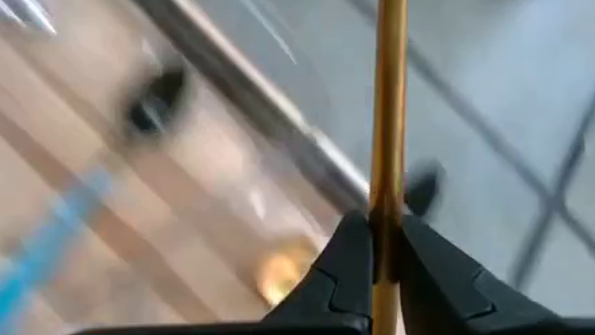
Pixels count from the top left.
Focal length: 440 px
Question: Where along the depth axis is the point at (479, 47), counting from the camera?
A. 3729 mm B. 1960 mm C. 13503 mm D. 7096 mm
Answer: B.

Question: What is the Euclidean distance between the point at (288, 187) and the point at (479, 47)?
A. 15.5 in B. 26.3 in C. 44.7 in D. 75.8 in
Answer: D.

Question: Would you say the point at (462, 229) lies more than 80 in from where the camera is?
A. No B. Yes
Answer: A.

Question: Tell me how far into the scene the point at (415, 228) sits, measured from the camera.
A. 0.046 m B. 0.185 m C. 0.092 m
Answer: C.

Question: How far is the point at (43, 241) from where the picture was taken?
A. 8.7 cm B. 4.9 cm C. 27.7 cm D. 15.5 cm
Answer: C.

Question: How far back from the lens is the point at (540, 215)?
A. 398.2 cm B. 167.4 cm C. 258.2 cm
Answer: B.

